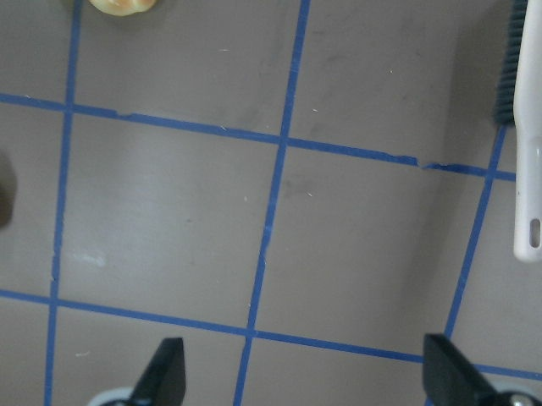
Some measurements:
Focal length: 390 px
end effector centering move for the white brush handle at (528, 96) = right 22.9 centimeters, then up 13.7 centimeters
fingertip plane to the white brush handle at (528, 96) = 23.1 centimeters
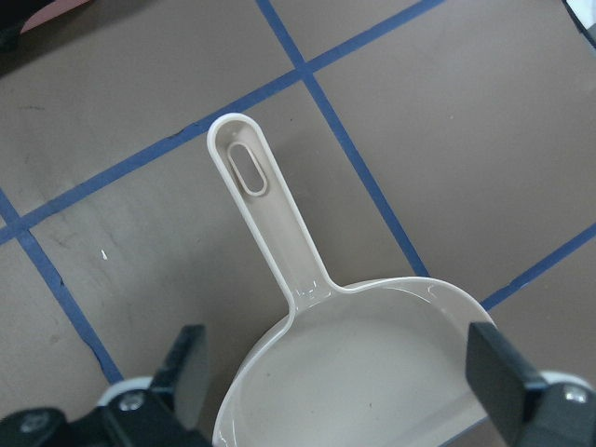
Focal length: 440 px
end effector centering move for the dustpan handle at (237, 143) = left 6.5 centimeters, then up 6.2 centimeters
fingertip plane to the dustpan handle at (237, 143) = 17.1 centimeters
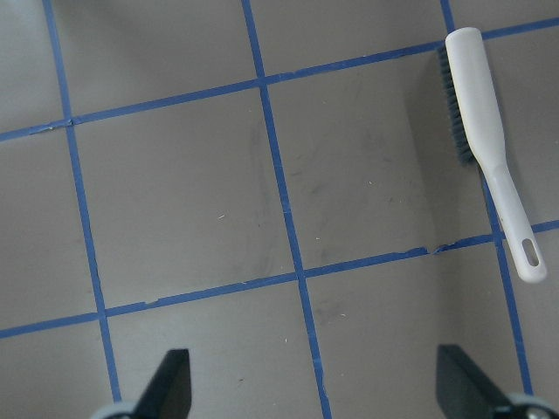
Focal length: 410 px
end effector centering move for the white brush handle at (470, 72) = right 18.7 centimeters, then up 17.7 centimeters
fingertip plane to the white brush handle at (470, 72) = 29.3 centimeters
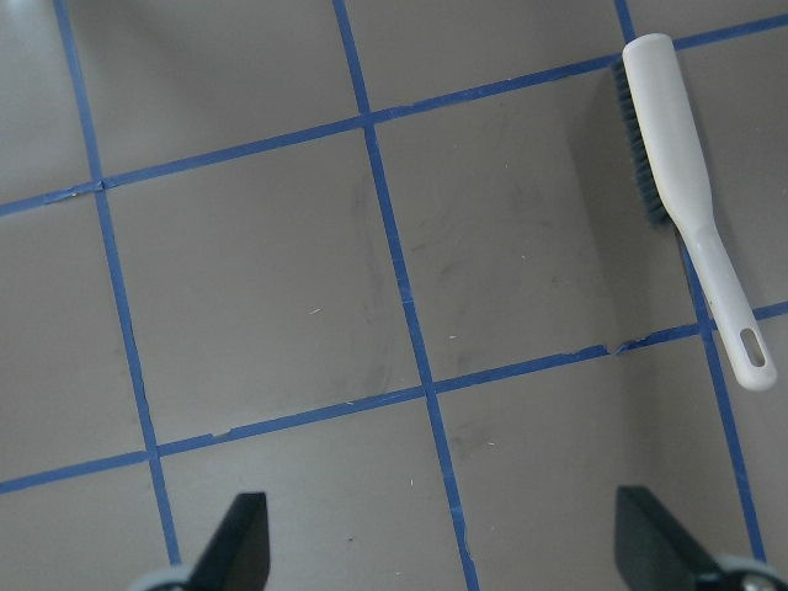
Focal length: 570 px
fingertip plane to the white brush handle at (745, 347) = 24.8 centimeters
